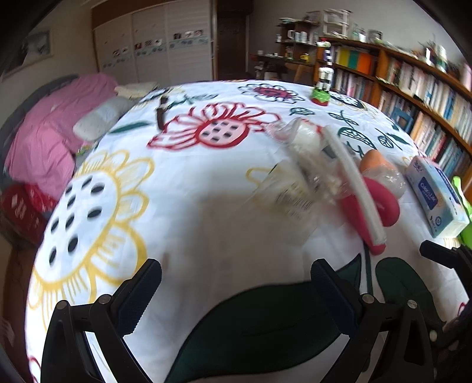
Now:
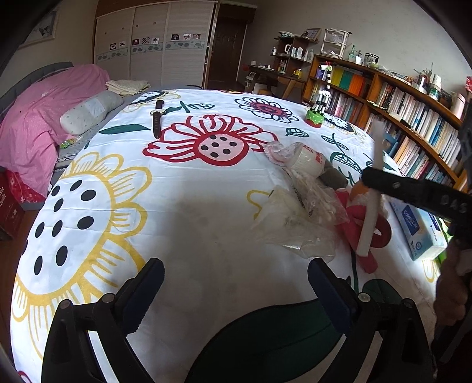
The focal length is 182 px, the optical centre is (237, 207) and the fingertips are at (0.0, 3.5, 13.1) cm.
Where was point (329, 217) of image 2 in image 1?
[333, 190]
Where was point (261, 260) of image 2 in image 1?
[258, 236]
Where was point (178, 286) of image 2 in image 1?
[173, 263]
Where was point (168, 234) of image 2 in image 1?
[167, 215]
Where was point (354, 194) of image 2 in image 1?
[364, 167]
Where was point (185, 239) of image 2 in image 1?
[182, 218]
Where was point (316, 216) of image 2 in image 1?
[321, 191]
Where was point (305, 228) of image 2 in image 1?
[308, 204]
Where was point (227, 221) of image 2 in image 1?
[224, 199]
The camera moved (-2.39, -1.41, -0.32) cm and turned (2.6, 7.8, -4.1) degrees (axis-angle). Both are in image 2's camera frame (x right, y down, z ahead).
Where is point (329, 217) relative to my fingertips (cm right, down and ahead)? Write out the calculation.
In image 1: (333, 190)
Lens distortion: large, but it has little effect on this depth
With the camera's turn undone = (333, 190) rotated by (-2.6, -7.8, 4.1) degrees = (304, 205)
Disparity in x = 304 - 329 = -25 px
Pixels from centre = 304 - 237 = 67 px
Depth = (focal length × move right - pixels from centre × move ahead) / disparity = (182 × (-2.39) - 67 × (-0.32)) / (-25) = (-434.98 - (-21.44)) / (-25) = -413.54 / (-25) = 16.5 cm
Right of the camera ≈ 9.1 cm
Down from the camera ≈ 1.0 cm
From the fingertips = (right, down, depth) - fingertips = (9.1, 1.0, 16.5) - (0.0, 3.5, 13.1) = (9.1, -2.5, 3.4) cm
Between the fingers? no
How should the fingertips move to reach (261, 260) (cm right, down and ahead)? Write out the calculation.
In image 1: (258, 236)
Lens distortion: small
With the camera's turn undone = (258, 236) rotated by (-2.6, -7.8, 4.1) degrees = (231, 245)
Disparity in x = 231 - 261 = -30 px
Pixels from centre = 231 - 237 = -6 px
Depth = (focal length × move right - pixels from centre × move ahead) / disparity = (182 × (-2.39) - (-6) × (-0.32)) / (-30) = (-434.98 - 1.92) / (-30) = -436.9 / (-30) = 14.6 cm
Right of the camera ≈ 2.0 cm
Down from the camera ≈ 4.4 cm
From the fingertips = (right, down, depth) - fingertips = (2.0, 4.4, 14.6) - (0.0, 3.5, 13.1) = (2.0, 0.9, 1.5) cm
Between the fingers? maybe
